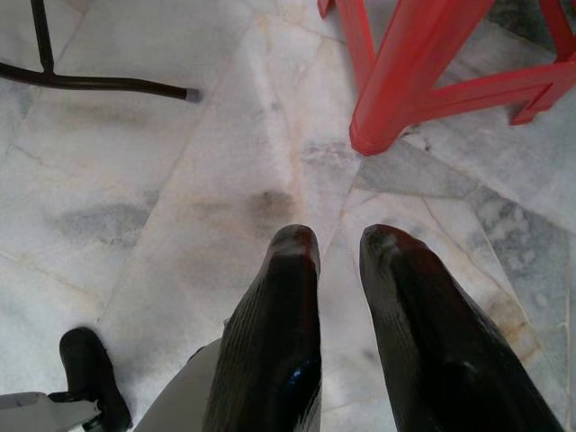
How far into the scene is the point at <478, 204>, counting from the camera? [centimetres] Digits only. 67
How far into the scene is the polished marble floor at pixel <136, 172>, counting from the camera? [centimetres] Digits only. 69
How far into the scene is the point at <139, 296>, counting from the camera? [centimetres] Digits only. 66
How far into the scene is the point at <261, 81>, counting from the camera? [centimetres] Digits only. 72
How far into the scene is the point at <176, 190>, counting from the camera? [centimetres] Digits only. 69
How far into the scene is the point at <169, 135>, counting from the camera? [centimetres] Digits only. 70
How much distance separates the camera from the point at <214, 49>? [centimetres] Digits only. 73
Could you estimate how far the point at <421, 141> is from the camera? [centimetres] Digits only. 69
